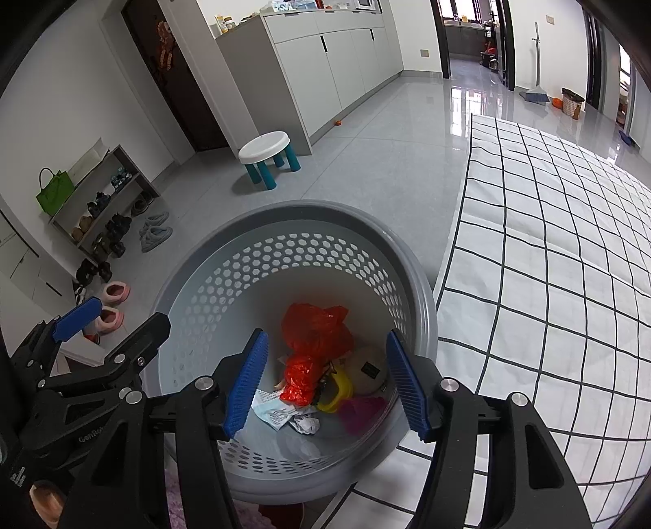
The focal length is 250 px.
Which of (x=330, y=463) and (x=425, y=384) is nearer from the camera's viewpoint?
(x=425, y=384)

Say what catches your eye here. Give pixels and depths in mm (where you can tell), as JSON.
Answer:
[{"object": "red plastic bag", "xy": [315, 334], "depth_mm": 338}, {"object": "black-and-white checked cloth", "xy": [549, 244]}, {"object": "shoe rack", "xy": [102, 191]}, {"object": "grey perforated basket", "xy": [285, 212], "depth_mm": 249}, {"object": "yellow ring", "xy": [342, 392]}]

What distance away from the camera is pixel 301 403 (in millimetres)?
317

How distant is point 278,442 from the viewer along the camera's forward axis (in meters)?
0.265

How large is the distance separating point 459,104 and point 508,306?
80.16 inches

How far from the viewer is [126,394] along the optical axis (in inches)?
2.40

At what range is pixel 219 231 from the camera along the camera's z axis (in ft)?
0.828

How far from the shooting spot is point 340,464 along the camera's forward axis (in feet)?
0.363

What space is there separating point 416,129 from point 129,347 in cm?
157.1

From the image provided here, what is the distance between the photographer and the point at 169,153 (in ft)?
5.962

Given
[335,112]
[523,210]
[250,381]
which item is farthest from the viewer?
[335,112]

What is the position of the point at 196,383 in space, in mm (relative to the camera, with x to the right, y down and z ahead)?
(-45, 37, 73)

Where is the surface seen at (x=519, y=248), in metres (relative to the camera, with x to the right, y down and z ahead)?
(0.173, -0.026, 0.174)

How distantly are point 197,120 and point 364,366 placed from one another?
7.432 ft

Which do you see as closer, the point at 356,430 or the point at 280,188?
the point at 356,430

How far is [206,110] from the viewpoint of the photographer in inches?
58.52

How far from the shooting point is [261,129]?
4.049 ft

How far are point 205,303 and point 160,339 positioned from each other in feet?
0.511
